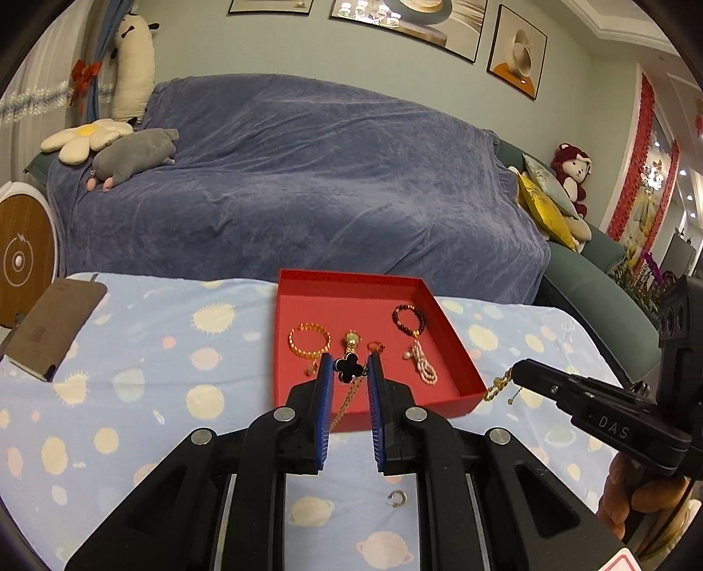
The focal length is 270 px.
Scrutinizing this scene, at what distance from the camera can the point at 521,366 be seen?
0.531ft

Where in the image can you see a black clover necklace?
(349, 368)

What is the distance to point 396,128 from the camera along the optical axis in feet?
3.790

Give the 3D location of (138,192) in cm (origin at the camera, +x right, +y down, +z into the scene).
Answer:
(-73.6, -35.3, 66.9)

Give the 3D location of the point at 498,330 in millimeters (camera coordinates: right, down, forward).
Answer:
(282, 69, 472)

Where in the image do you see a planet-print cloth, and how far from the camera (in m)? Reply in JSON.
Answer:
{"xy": [132, 374], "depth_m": 0.238}

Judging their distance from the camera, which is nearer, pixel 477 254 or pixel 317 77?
pixel 477 254

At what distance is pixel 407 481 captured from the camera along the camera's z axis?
22.8 cm

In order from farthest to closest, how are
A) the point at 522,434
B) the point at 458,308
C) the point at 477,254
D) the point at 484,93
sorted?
the point at 484,93 → the point at 477,254 → the point at 458,308 → the point at 522,434

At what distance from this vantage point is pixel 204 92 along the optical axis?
3.107ft

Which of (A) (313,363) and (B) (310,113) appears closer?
(A) (313,363)

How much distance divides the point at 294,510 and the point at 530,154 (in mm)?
2319

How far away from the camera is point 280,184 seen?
0.885 metres

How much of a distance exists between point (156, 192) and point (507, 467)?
1.018 metres

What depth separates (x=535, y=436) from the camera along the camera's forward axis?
28.5cm

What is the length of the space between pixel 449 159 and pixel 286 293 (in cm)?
124.9

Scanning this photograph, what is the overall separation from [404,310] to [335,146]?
926 millimetres

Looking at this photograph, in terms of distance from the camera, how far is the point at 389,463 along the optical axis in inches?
2.42

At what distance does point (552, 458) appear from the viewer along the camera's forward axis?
25.3 cm
